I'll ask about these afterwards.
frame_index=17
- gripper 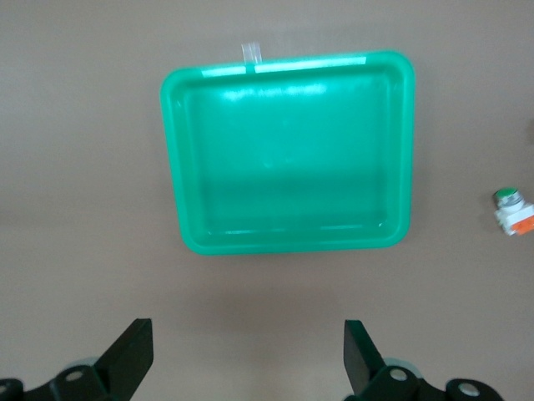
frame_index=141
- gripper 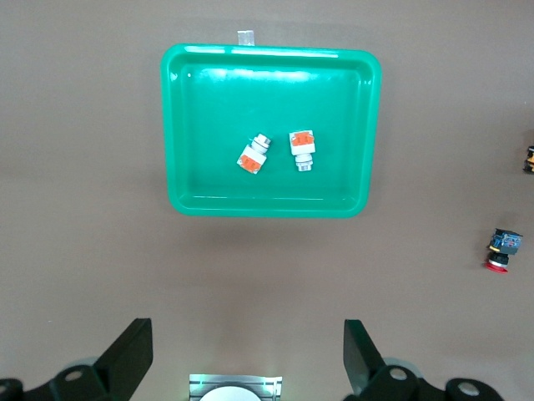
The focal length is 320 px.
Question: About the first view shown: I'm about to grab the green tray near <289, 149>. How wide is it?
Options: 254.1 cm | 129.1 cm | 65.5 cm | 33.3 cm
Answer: 33.3 cm

